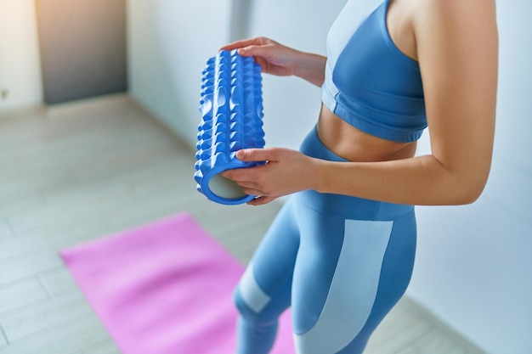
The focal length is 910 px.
Input: Estimate how far from the lens the blue foam roller is.
Output: 143 cm
